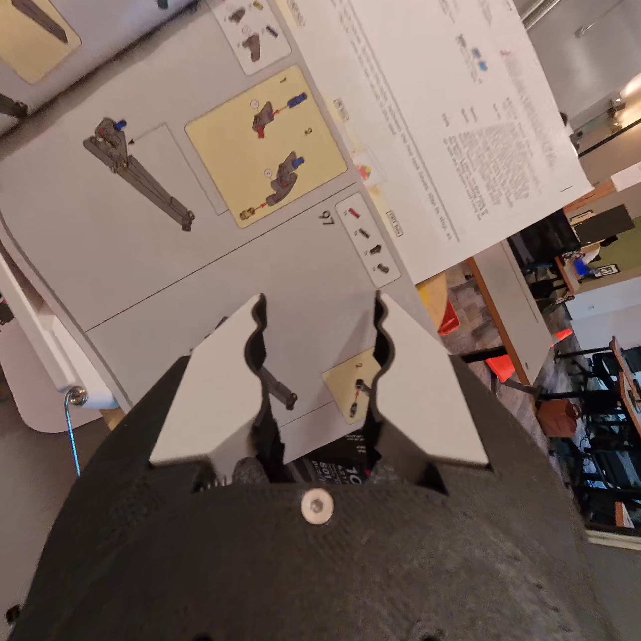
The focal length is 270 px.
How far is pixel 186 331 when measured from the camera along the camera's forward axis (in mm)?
163

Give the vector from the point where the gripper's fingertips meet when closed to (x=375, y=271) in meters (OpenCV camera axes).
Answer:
(0.032, -0.014, 0.008)

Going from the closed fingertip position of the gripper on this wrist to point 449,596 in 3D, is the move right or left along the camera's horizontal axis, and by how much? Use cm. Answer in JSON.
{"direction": "right", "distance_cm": 1.9}

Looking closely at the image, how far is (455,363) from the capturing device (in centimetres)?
8.8

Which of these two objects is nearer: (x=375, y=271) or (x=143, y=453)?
(x=143, y=453)

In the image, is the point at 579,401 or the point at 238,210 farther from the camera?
the point at 579,401

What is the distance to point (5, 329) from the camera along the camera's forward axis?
0.862ft

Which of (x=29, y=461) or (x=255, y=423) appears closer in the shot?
(x=255, y=423)

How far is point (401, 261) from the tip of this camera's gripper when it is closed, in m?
0.052

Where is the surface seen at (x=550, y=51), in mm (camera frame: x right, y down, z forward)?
(3913, -4572, 4572)

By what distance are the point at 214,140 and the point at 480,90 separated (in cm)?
18.8

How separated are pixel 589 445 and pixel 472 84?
4.657 meters

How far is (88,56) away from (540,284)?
4350 mm

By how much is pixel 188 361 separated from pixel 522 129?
0.274 meters

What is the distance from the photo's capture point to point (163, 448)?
62mm

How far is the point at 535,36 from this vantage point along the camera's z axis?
4426 millimetres

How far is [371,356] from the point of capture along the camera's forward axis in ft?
0.547

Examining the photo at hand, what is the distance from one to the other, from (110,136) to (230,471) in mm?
185

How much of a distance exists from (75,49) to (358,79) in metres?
0.146

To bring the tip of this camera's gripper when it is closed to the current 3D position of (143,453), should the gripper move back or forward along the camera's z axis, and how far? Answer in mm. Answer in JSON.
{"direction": "back", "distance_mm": 91}

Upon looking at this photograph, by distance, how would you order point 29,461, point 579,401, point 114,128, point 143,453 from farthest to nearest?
point 579,401, point 29,461, point 114,128, point 143,453

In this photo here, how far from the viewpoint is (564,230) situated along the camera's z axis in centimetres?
248.6

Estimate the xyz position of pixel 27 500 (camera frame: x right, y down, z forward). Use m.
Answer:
(-0.264, 0.162, 0.242)

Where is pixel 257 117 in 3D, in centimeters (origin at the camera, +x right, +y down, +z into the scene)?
(-3.5, -11.2, 14.8)

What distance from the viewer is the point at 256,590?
0.040 m

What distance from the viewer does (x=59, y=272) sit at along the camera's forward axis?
155mm

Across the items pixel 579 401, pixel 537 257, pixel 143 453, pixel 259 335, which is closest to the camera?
pixel 143 453
